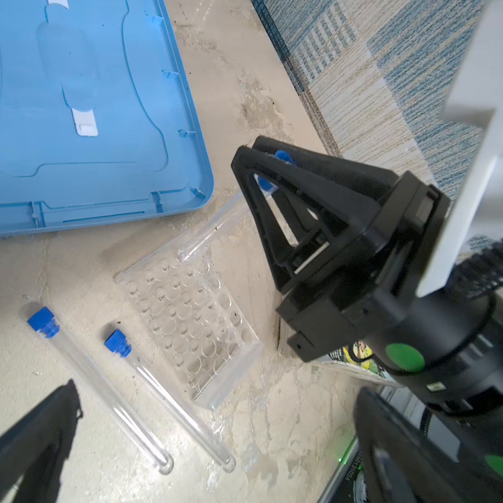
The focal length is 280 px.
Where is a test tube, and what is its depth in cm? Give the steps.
Location: (43, 323)
Opposite edges: (36, 313), (172, 469)
Span in pixels = sqrt((172 - 36)^2 + (469 - 313)^2) = 207 px
Actual span: about 16.4 cm
Depth = focal length * actual span / span in pixels = 280 * 16.4 / 207 = 22.2 cm
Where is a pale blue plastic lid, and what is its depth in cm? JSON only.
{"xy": [52, 131], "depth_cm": 25.4}
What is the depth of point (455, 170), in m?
0.411
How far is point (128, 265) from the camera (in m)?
0.263
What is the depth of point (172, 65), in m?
0.347
